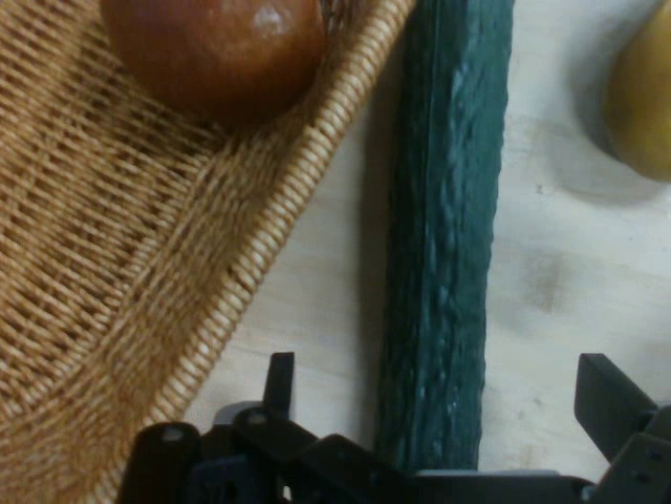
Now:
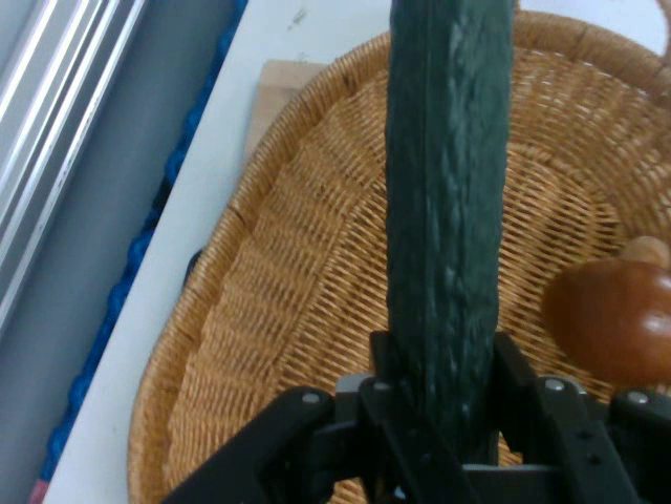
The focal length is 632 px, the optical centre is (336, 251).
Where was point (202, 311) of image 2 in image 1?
out of view
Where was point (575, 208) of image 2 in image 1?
out of view
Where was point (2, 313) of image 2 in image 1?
out of view
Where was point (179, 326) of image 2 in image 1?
out of view
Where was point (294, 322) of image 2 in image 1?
out of view
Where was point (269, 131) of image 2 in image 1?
out of view
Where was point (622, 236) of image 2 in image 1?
out of view
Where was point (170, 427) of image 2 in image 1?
out of view
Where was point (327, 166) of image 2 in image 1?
out of view
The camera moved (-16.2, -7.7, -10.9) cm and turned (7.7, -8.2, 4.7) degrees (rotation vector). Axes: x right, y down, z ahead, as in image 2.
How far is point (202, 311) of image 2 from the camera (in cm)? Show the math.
Same point in image 1: out of view, so can't triangulate
Depth ≈ 36.6 cm
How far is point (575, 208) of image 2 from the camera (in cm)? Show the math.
Same point in image 1: out of view, so can't triangulate
Depth ≈ 36.8 cm
